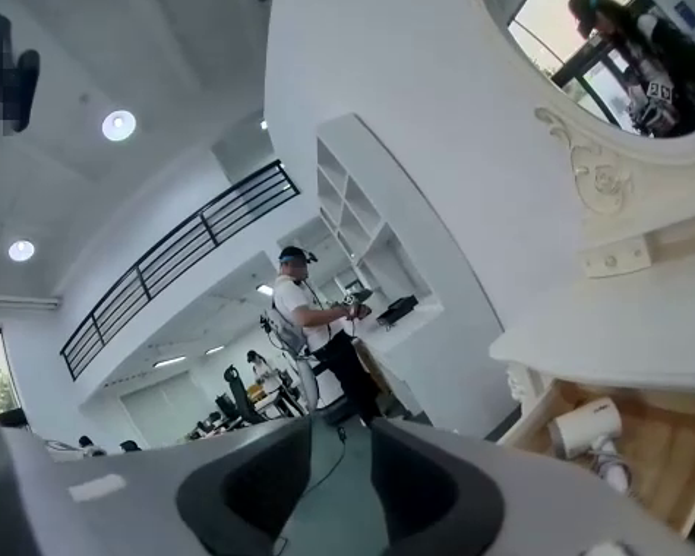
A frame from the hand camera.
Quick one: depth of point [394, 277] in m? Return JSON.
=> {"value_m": 1.64}
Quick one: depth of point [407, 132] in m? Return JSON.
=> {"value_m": 0.88}
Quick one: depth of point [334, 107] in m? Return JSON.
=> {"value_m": 1.20}
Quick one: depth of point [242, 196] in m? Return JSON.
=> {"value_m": 3.17}
